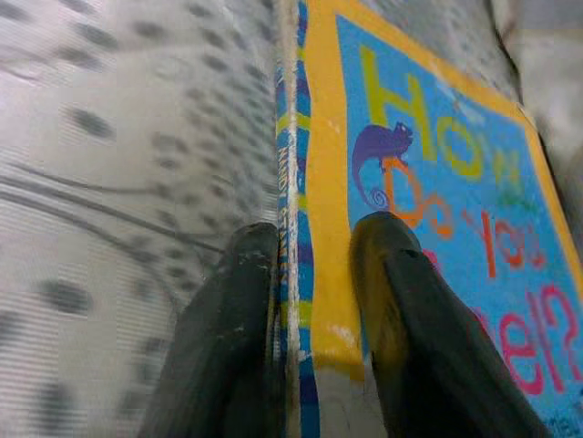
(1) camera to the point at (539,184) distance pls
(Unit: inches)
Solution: I'd say 8.4 in.
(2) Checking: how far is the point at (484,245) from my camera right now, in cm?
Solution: 15.4 cm, roughly.
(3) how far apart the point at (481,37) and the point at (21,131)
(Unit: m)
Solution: I'd say 0.300 m.
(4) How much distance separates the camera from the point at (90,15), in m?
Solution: It's about 0.102 m away.
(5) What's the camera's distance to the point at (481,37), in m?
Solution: Approximately 0.274 m.
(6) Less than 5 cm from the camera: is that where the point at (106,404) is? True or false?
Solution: False
